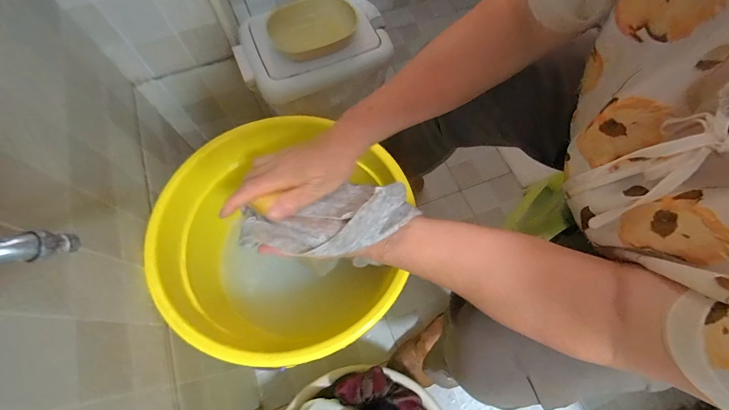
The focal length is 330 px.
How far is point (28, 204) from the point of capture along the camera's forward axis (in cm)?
30.5

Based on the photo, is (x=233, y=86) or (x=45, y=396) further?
(x=233, y=86)

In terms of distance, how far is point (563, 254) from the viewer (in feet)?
0.884

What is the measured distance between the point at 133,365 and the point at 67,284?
0.117 meters

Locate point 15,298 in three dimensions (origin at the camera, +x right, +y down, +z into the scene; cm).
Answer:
(-27.6, 7.4, 26.0)

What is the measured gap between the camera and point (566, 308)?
0.798 feet

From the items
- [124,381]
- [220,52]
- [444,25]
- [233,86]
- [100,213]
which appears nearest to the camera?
[124,381]

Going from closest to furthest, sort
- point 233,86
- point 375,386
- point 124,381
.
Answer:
point 124,381
point 375,386
point 233,86

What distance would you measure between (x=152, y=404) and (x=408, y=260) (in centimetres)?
33.7

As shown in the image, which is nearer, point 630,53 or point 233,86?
point 630,53

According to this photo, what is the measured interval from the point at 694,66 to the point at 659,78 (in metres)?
0.023

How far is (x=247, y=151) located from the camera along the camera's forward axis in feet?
1.781

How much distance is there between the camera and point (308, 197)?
1.087 feet

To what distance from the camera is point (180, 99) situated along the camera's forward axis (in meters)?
0.676

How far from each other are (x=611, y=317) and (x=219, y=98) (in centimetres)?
74.2

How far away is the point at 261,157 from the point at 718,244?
38.8 cm

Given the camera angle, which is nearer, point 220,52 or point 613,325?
point 613,325

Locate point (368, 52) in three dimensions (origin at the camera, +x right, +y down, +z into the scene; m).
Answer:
(0.007, -0.264, 0.564)

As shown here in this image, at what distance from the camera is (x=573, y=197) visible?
30.8cm

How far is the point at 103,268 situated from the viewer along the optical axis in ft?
1.185

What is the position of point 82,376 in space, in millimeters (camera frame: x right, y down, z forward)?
(-256, 156, 298)

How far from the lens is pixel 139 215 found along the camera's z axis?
1.533 ft

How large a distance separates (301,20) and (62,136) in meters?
0.381
